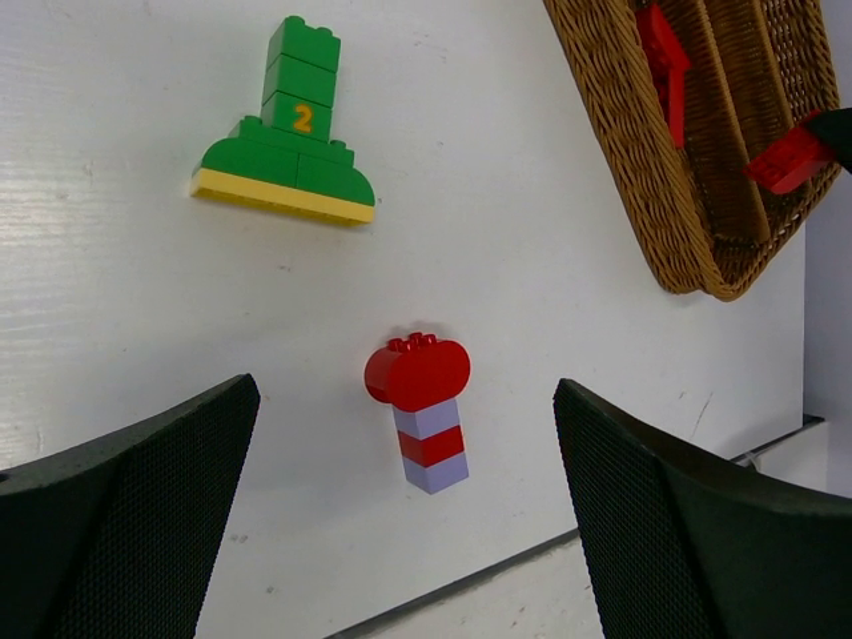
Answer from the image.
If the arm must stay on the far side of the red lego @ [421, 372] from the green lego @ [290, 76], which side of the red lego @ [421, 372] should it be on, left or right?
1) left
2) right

2) right

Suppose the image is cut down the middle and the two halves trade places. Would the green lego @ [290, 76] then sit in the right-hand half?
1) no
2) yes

2) yes

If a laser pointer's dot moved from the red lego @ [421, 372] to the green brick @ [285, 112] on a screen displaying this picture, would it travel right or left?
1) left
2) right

1) left

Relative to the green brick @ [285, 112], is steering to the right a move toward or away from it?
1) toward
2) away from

2) away from

